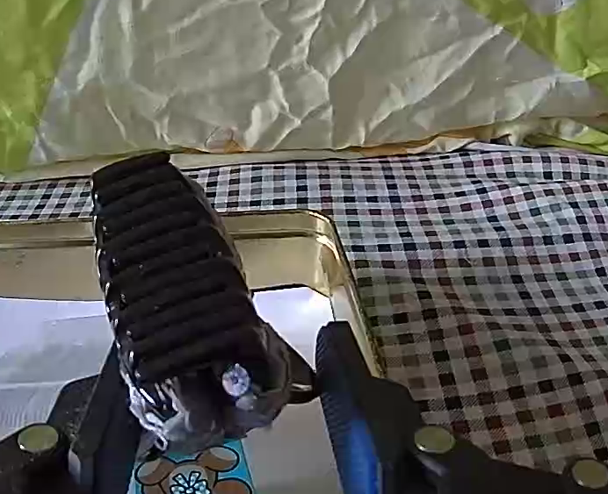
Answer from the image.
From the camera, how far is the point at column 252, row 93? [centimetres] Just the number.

32

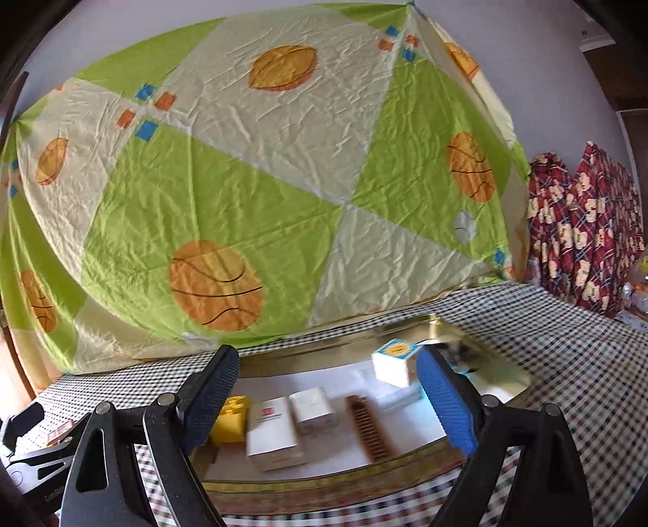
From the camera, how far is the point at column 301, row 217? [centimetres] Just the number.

38

